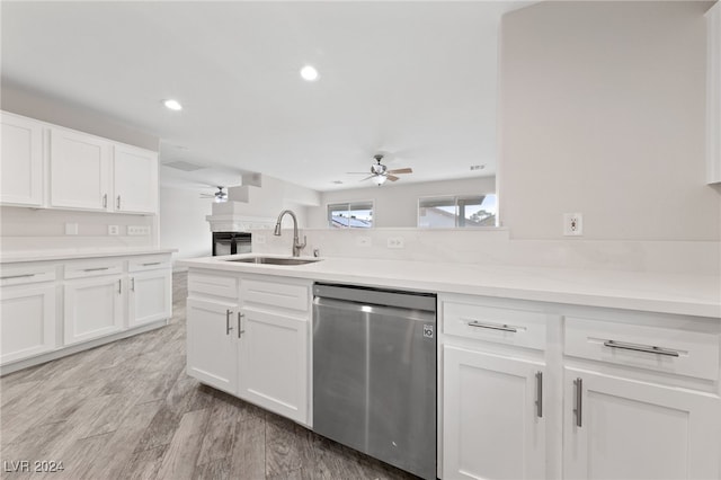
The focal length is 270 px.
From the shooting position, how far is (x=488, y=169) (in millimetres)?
5664

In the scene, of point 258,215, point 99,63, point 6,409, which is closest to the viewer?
point 6,409

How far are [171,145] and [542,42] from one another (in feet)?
15.2

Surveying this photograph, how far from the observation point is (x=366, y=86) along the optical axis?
100 inches

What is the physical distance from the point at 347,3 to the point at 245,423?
254 cm

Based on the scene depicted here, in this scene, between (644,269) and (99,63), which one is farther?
(99,63)

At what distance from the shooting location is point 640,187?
4.38 feet

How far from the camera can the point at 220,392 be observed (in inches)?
73.9

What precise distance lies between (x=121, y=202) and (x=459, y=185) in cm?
639

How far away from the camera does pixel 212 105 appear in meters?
2.87

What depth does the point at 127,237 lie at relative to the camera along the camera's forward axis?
332 cm

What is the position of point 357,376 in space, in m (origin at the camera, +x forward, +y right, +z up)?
(1.24, -0.01, -0.63)

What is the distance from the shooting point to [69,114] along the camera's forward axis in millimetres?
2838

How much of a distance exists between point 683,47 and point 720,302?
1.32 m

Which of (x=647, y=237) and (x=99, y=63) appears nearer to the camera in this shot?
(x=647, y=237)

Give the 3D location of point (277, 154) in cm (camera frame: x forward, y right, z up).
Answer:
(466, -143, 147)

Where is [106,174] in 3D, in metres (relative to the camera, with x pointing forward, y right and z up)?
(2.85, -2.68, 0.70)

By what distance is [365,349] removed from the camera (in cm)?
121

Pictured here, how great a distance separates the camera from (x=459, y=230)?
160 centimetres

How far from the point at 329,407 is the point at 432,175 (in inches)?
223

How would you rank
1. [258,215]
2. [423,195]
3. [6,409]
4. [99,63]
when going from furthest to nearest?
[423,195]
[258,215]
[99,63]
[6,409]

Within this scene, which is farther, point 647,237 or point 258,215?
point 258,215

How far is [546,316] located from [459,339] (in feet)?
1.02
